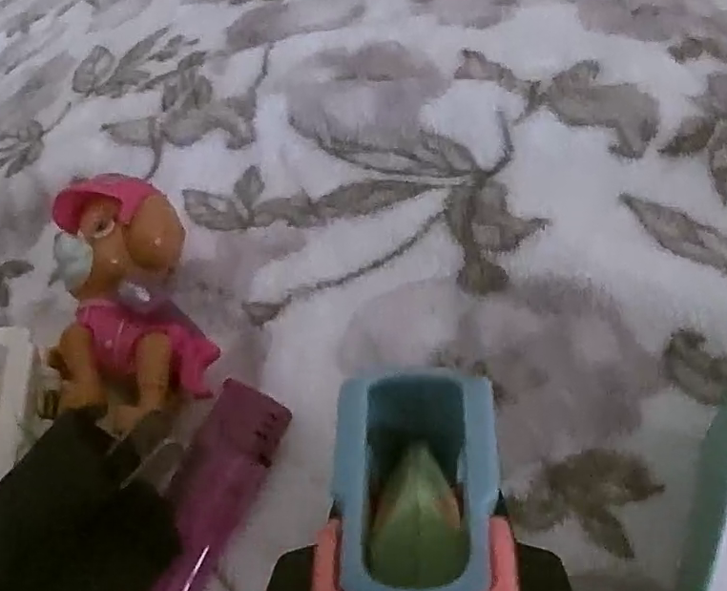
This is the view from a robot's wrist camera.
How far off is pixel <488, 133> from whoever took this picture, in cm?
17.5 centimeters
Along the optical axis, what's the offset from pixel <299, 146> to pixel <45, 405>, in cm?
-5.3 centimeters
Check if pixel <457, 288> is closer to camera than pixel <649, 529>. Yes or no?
No
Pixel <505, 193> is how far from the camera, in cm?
16.3 centimeters
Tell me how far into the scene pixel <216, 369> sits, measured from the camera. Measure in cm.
15.3 centimeters
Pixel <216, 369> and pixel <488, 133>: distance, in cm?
10.7 centimeters
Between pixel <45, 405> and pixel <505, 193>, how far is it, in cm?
14.0 centimeters
